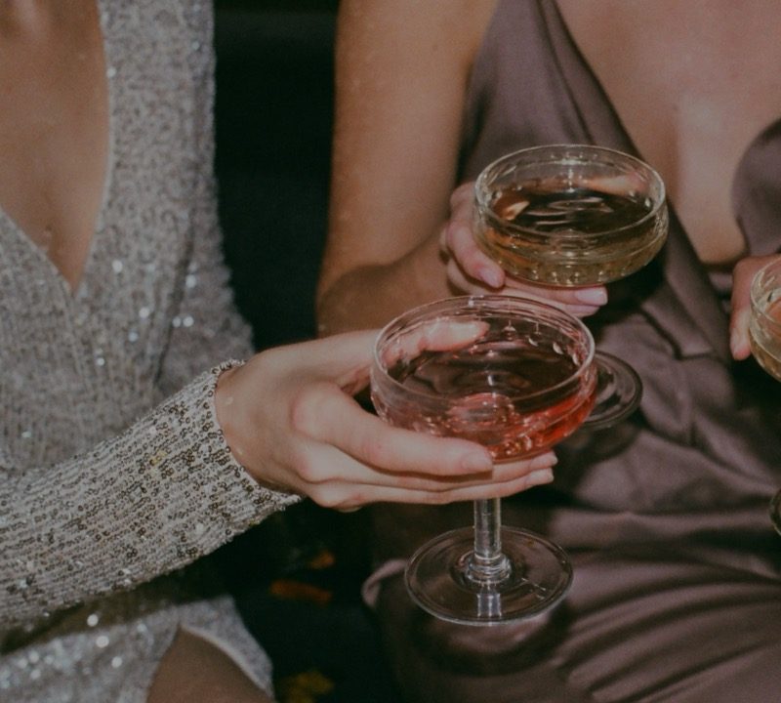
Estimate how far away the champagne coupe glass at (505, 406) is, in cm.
79.1
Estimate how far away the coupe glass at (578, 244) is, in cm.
90.0
